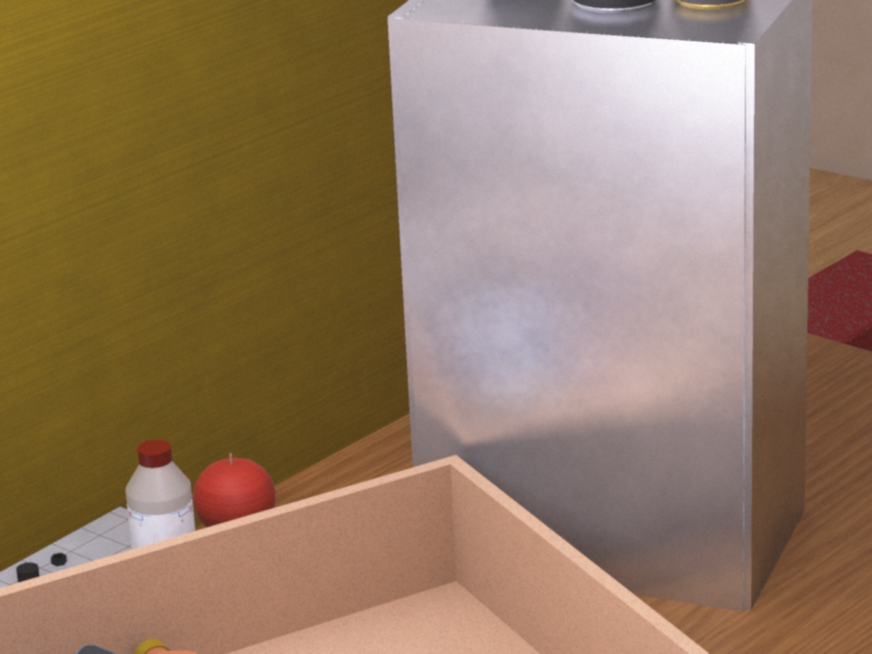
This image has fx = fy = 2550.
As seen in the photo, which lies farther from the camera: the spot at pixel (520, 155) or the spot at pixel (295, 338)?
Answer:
spot at pixel (295, 338)
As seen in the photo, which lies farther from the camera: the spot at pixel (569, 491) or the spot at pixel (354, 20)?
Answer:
spot at pixel (354, 20)
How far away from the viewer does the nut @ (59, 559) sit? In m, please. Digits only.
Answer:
2.33
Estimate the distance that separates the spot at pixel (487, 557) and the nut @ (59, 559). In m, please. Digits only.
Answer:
0.41
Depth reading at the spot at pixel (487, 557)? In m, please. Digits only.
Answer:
2.20
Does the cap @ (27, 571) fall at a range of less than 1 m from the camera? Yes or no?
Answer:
No
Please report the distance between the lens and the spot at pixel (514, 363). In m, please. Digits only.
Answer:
2.19
